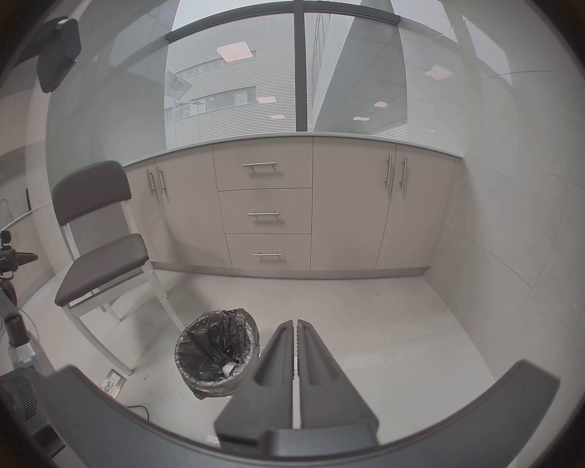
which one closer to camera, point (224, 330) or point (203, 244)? point (224, 330)
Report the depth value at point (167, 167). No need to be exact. 0.70m
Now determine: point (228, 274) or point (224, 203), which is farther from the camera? point (228, 274)
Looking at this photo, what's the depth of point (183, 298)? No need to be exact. 0.83m
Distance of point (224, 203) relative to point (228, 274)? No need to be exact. 0.50m
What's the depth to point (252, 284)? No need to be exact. 0.97m
